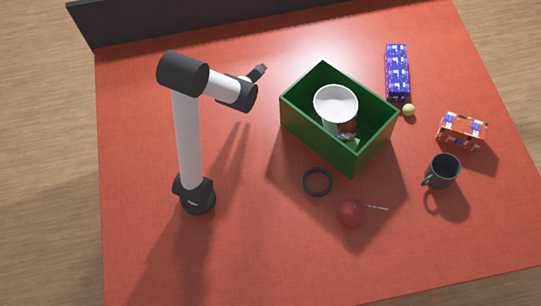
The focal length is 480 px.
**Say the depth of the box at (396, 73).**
1.58 meters.

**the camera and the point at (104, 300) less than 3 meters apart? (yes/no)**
Yes.

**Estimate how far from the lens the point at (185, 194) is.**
1.36 meters.

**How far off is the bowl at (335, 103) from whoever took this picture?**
1.47 meters.

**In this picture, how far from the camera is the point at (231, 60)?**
1.72 meters.

